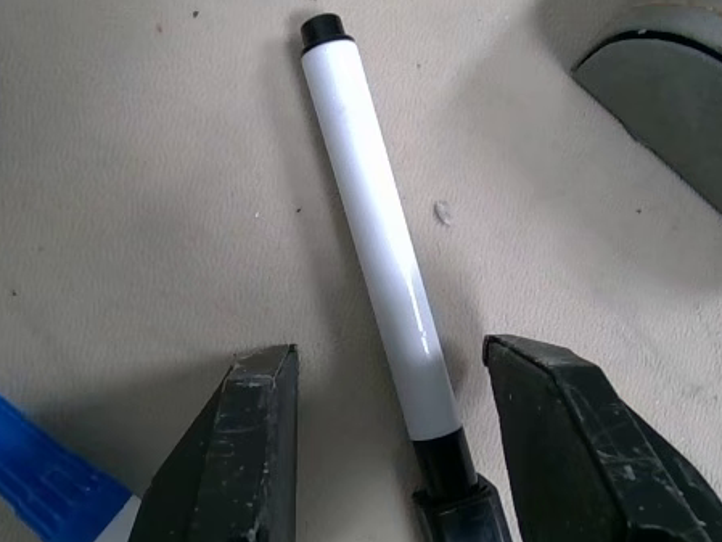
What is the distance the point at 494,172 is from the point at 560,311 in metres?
0.028

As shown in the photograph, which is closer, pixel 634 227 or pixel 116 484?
pixel 116 484

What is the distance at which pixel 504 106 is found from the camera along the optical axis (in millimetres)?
118

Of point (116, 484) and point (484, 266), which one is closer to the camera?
point (116, 484)

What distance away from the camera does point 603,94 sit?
0.373 ft

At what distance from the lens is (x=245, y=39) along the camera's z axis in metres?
0.113

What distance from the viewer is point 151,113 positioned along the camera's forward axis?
110mm

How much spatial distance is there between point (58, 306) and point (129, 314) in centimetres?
1.2

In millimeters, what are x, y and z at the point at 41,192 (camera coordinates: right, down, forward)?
(-55, -14, 107)

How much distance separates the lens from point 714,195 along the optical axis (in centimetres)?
11.7

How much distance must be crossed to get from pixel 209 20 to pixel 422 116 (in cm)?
4.2

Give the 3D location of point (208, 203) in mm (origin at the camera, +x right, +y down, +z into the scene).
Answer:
(-27, -12, 110)

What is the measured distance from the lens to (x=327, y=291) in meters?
0.110

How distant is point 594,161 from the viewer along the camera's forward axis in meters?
0.118

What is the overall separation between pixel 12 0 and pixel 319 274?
73mm

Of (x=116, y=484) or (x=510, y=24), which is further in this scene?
(x=510, y=24)

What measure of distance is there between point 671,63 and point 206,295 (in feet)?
0.271

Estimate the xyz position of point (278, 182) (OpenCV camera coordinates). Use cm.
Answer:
(-1.4, -1.5, 11.1)

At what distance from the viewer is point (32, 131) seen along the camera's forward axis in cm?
10.8

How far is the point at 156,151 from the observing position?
110 mm

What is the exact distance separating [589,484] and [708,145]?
6.6 centimetres
